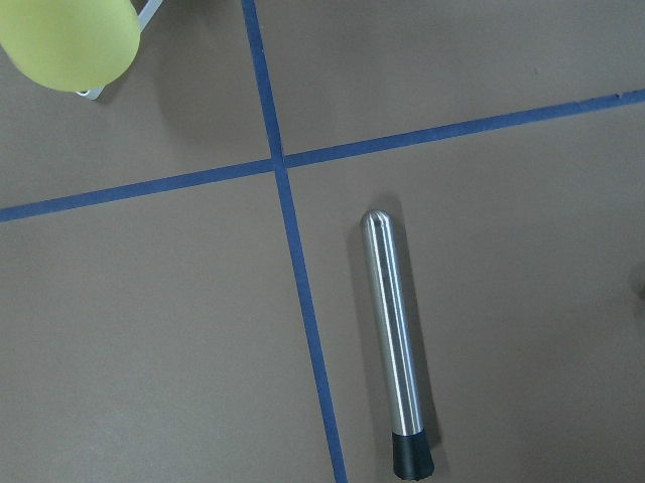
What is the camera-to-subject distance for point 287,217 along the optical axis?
362 mm

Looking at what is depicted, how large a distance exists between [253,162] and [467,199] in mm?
167

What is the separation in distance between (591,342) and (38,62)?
426mm

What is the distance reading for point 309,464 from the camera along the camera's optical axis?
0.38 metres

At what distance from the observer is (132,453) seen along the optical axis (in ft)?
1.24

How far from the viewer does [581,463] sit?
385 millimetres

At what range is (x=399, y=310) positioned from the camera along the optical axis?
1.173 ft

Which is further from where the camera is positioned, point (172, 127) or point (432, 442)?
point (432, 442)

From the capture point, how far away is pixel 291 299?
0.37 m

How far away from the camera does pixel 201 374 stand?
37.3 cm

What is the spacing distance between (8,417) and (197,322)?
0.563 ft

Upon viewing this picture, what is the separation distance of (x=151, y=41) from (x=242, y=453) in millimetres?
328

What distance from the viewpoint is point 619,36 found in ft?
1.16

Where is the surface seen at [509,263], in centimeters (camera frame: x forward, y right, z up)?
(36.8, 14.6, -1.5)

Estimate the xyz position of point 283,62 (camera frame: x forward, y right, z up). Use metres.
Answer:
(0.351, -0.029, 0.136)

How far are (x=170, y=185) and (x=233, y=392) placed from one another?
0.17 metres

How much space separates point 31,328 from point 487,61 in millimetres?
407

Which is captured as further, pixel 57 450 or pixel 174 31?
pixel 57 450

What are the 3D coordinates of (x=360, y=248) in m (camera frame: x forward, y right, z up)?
(0.366, 0.029, -0.003)

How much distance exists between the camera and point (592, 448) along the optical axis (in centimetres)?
38.4
